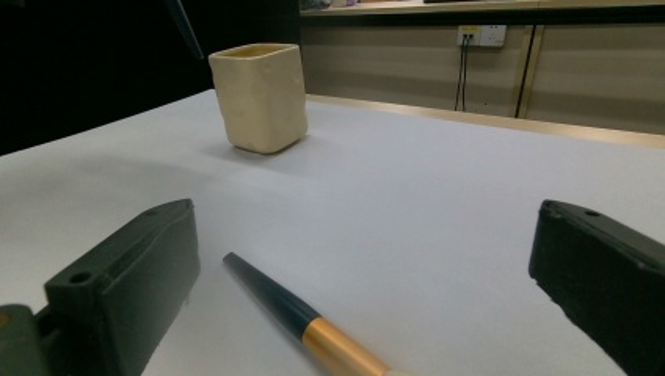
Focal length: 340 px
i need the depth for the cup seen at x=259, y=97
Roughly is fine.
352 millimetres.

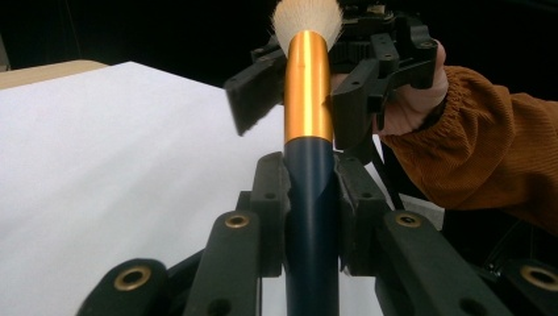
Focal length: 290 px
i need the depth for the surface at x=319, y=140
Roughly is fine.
84 millimetres.

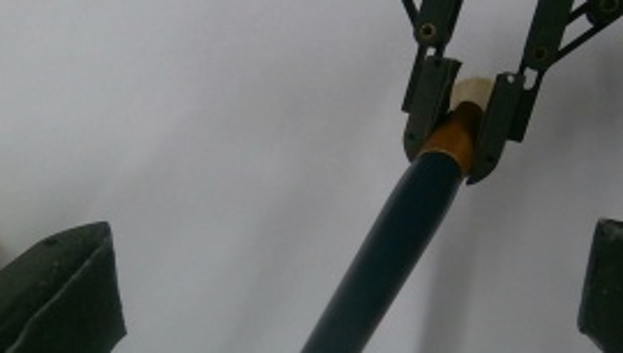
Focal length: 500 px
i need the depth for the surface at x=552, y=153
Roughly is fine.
301 millimetres.

